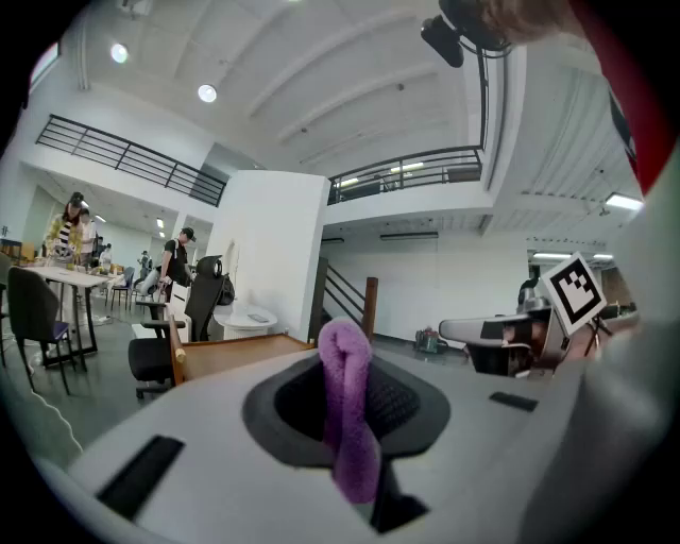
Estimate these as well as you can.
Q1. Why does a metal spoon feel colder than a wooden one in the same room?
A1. Metal conducts heat away from your hand faster than wood does, so it feels colder even at the same temperature.

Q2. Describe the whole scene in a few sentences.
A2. This is a wide fisheye view of a large, bright indoor workspace with white walls and an upper level behind dark railings. Several people are on the left near tables and chairs. A purple, fuzzy-looking item is held up close in the foreground.

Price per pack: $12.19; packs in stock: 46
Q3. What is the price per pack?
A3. $12.19 per pack

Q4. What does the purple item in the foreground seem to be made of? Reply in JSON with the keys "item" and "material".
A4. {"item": "purple item in the foreground", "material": "soft, fuzzy fabric"}

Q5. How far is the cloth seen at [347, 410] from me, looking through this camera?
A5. It's about 0.08 m away.

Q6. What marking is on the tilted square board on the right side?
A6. It has a black and white blocky pattern, like a printed square marker code.

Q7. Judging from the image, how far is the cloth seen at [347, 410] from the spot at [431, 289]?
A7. Somewhere around 3.36 m.

